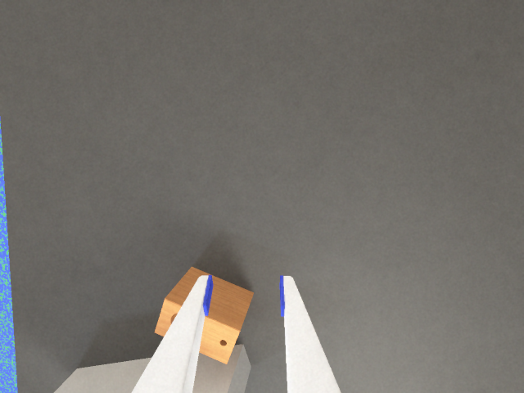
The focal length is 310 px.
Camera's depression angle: 73°
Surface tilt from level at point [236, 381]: 89°
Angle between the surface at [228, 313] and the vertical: 0°
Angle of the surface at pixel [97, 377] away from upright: 0°
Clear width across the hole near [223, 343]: 0.5 cm
